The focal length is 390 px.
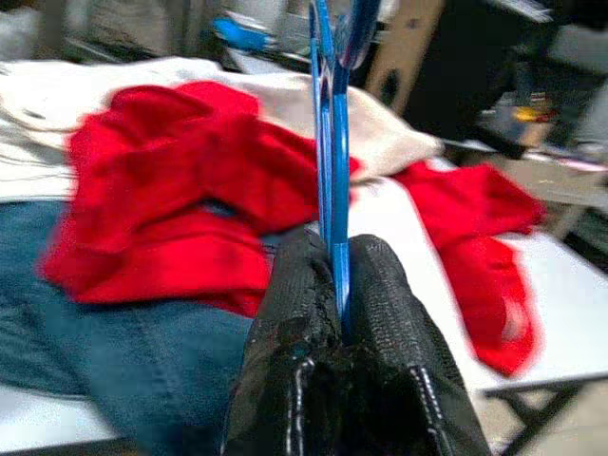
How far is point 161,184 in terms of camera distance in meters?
0.233

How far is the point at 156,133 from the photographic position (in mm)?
275

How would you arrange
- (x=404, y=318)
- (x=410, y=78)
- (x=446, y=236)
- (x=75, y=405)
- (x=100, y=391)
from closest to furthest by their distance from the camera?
(x=404, y=318) → (x=100, y=391) → (x=75, y=405) → (x=446, y=236) → (x=410, y=78)

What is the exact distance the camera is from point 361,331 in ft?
0.211

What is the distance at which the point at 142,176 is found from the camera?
0.752ft

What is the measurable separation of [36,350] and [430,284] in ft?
0.869

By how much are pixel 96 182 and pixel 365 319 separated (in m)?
0.194

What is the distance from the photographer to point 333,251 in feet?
0.267

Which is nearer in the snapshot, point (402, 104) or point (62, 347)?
point (62, 347)

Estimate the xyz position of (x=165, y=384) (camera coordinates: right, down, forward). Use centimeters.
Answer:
(-6.0, 7.3, 17.4)

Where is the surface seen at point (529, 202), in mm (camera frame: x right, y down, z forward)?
(384, -33, 644)

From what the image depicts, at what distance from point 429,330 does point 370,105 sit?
0.371 m

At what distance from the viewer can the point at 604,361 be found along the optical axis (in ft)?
1.287

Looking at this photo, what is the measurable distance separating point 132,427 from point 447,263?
0.974 ft

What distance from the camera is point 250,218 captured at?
0.861 feet

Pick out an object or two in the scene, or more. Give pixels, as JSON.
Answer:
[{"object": "blue wire hanger", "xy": [332, 133]}]

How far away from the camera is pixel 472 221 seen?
39.4cm

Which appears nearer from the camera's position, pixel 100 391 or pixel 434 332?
pixel 434 332
